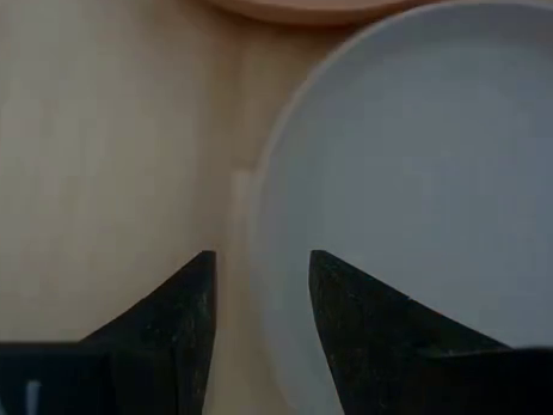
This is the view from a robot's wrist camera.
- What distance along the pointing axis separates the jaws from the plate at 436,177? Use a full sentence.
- The approach-axis offset between the TCP and the plate at 436,177 is 5.4 cm.
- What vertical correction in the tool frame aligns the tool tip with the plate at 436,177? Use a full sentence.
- Measured in the wrist cam image, the plate at 436,177's vertical distance from the end effector's aim line is 1.2 cm up.
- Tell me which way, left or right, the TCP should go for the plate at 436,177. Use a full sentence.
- From the hand's current position, the plate at 436,177 is to the right.
